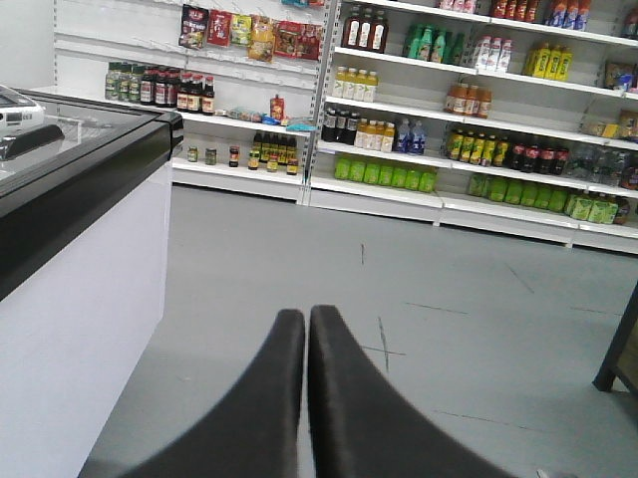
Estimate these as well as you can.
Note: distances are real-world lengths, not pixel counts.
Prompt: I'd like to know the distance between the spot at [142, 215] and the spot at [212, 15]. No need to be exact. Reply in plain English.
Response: Looks like 2.7 m.

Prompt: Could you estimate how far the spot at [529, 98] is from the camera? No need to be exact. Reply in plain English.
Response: The spot at [529, 98] sits about 3.5 m away.

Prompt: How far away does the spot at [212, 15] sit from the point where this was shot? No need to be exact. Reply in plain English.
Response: Approximately 3.3 m.

